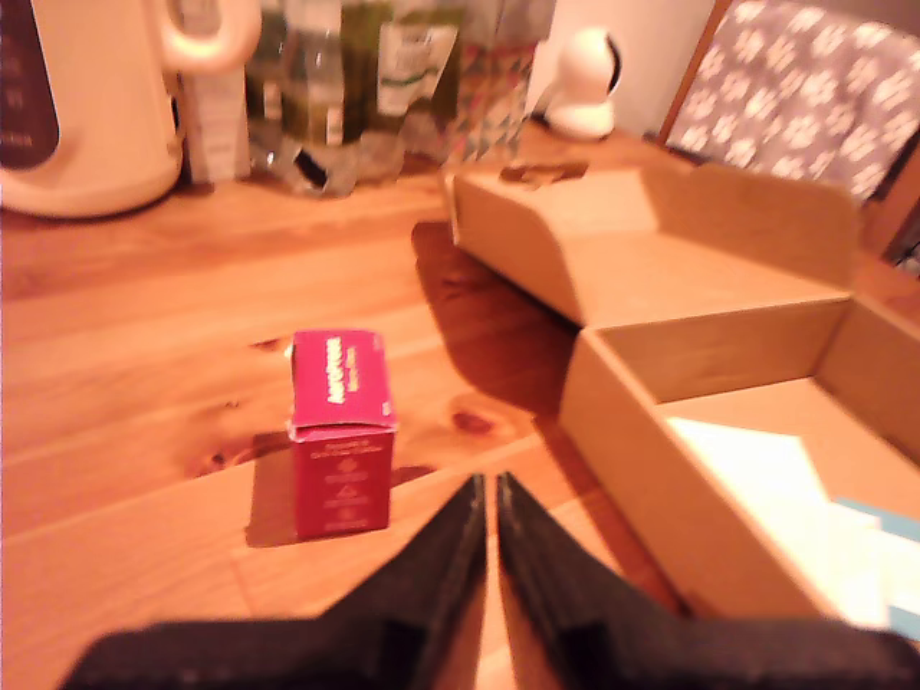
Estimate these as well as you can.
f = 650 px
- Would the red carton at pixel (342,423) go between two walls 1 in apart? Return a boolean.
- false
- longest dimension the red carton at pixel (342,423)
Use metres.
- 0.099 m end to end.
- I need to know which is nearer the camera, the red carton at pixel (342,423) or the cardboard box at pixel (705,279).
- That's the red carton.
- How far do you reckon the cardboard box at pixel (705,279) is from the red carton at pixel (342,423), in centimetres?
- Looks like 30.8 cm.
